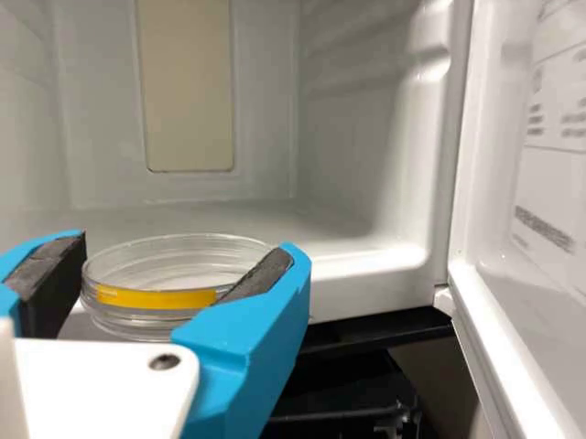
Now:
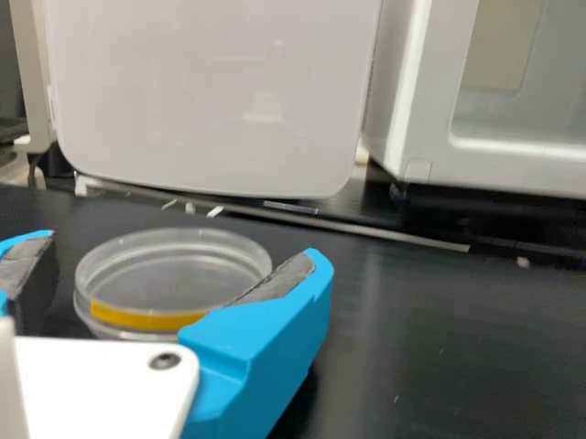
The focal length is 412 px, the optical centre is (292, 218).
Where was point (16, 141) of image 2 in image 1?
out of view
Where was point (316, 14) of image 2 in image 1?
out of view
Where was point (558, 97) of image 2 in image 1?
[270, 171]
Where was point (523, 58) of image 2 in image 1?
[222, 134]
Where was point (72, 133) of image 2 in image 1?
out of view
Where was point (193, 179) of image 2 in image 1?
out of view
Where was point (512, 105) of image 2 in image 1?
[225, 186]
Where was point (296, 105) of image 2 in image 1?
out of view
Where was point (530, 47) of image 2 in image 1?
[226, 122]
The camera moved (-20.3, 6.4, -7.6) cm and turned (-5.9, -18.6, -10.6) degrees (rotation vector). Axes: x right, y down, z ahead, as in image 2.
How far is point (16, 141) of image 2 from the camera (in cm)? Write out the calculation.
Same point in image 1: out of view, so can't triangulate
Estimated depth ≈ 45.8 cm
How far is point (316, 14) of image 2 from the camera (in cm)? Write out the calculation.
Same point in image 1: out of view, so can't triangulate
Estimated depth ≈ 32.1 cm
